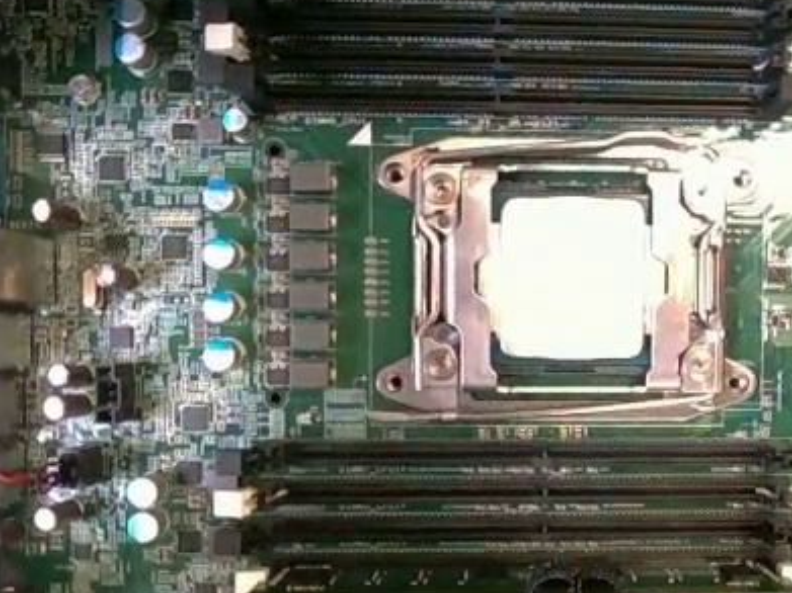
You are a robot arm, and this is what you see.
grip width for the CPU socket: 8.3 cm
